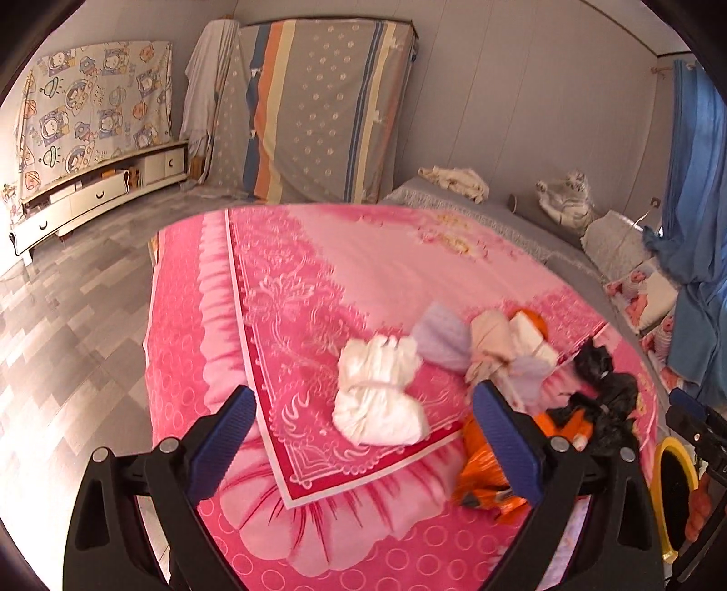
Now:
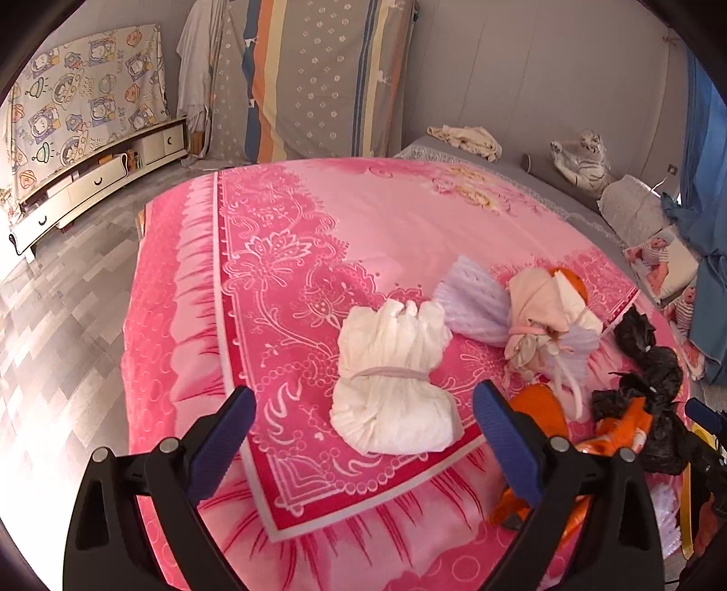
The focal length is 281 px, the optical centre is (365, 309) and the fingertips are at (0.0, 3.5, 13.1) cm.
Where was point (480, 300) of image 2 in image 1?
[448, 336]
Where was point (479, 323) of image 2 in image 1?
[446, 354]
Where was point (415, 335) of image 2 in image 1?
[394, 360]
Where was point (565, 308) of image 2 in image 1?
[523, 342]
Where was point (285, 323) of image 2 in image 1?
[295, 350]
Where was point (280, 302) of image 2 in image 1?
[291, 333]
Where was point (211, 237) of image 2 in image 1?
[230, 274]
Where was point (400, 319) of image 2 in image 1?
[384, 349]
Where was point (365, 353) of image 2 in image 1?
[358, 372]
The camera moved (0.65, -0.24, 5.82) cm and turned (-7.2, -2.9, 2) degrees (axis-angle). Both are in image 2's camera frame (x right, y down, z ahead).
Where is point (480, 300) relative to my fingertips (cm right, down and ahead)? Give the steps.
Same point in image 1: (448, 336)
Lens distortion: too large to triangulate
Depth: about 18.7 cm
Right of the camera: about 8.2 cm
Down from the camera: about -0.6 cm
From the fingertips = (right, down, depth) - fingertips = (8.2, -0.6, 18.7) - (0.0, 3.5, 13.1) = (8.2, -4.1, 5.6) cm
Between the fingers? no
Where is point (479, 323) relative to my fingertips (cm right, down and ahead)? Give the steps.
Same point in image 1: (446, 354)
Lens distortion: too large to triangulate
Depth: about 18.9 cm
Right of the camera: about 8.2 cm
Down from the camera: about 1.1 cm
From the fingertips = (right, down, depth) - fingertips = (8.2, 1.1, 18.9) - (0.0, 3.5, 13.1) = (8.2, -2.4, 5.8) cm
Between the fingers? no
